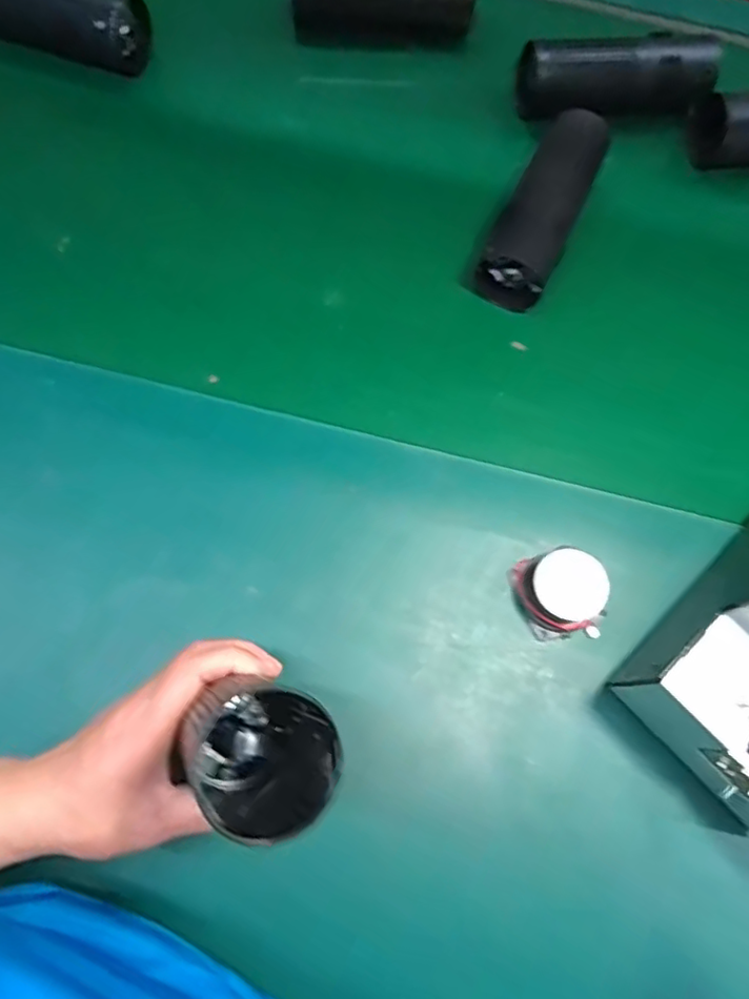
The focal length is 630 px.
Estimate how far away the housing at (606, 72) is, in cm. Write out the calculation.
Opposite edges: (514, 81), (719, 72)
Actual size ≈ 17.6 cm
Size in the image = √((719 - 514)² + (81 - 72)²) = 205 px
Distance = focal length × actual size / size in the image = 630 × 17.6 / 205 = 54.1 cm
